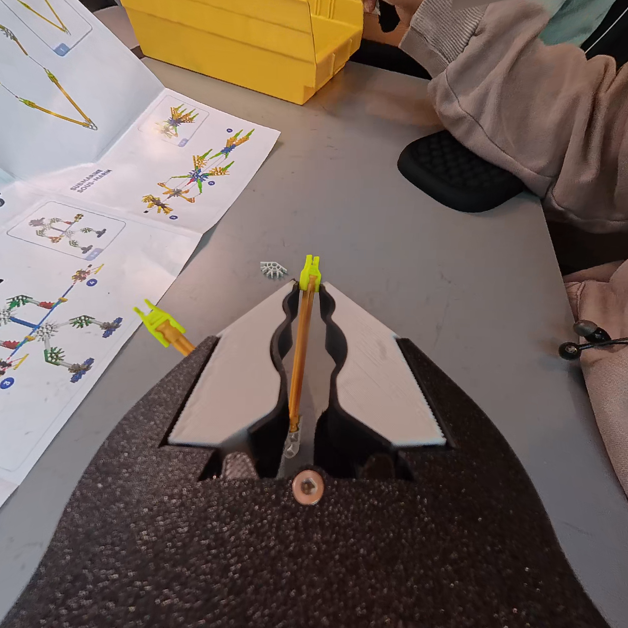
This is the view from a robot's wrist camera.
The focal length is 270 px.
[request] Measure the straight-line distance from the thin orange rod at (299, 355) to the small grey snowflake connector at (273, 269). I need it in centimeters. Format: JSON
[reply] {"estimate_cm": 9.8}
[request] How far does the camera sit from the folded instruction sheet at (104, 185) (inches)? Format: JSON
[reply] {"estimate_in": 10.0}
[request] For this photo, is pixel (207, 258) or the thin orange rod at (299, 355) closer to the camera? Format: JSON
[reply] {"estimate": "thin orange rod at (299, 355)"}
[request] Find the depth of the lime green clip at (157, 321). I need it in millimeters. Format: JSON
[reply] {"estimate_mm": 139}
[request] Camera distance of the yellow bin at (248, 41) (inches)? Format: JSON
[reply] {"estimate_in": 13.5}
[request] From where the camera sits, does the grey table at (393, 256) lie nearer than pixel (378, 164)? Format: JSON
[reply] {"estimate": true}
